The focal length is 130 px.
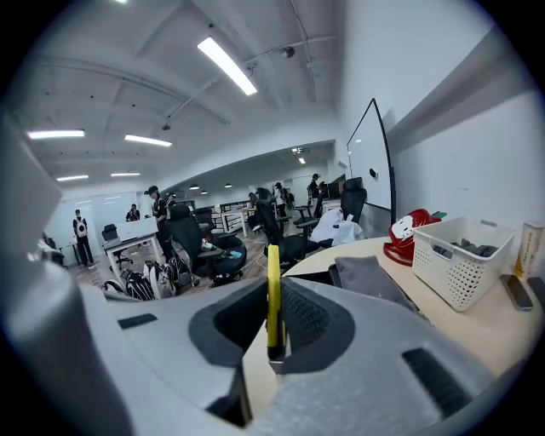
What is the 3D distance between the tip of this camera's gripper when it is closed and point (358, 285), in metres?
0.227

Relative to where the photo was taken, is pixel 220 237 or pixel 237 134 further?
pixel 237 134

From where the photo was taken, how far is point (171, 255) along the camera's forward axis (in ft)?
5.659

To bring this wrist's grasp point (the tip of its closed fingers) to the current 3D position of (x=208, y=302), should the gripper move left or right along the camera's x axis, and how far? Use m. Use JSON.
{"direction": "left", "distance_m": 0.030}

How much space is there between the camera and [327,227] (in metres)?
1.472

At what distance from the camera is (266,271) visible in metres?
1.739

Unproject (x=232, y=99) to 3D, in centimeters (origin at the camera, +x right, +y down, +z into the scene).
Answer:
(-94.6, -265.7, 227.8)

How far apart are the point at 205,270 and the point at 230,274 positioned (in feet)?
1.226

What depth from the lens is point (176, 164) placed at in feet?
13.164

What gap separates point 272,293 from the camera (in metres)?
0.098

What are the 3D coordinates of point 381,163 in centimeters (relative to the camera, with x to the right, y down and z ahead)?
(85.2, -40.7, 79.0)

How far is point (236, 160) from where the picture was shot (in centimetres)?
324.6

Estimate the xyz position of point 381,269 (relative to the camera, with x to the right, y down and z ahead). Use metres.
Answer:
(0.255, 0.130, 0.238)

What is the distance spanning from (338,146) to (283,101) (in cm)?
164.9

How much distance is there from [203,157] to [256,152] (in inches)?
74.78

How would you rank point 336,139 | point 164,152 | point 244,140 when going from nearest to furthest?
point 336,139 → point 244,140 → point 164,152

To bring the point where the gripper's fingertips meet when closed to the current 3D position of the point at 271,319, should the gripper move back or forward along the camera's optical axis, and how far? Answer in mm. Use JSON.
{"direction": "back", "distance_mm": 20}

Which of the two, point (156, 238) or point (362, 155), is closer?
point (362, 155)

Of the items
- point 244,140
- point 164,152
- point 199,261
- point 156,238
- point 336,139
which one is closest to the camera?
point 199,261

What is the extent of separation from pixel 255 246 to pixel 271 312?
2.751m

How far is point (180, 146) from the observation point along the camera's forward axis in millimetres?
3772

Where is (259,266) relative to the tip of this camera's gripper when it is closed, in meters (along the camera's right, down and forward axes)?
(-0.209, 0.750, 1.783)

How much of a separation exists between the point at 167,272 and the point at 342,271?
6.023 feet

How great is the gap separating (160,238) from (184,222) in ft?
3.422

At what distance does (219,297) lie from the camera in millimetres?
67

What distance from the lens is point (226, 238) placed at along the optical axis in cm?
155.5

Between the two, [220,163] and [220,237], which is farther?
[220,163]
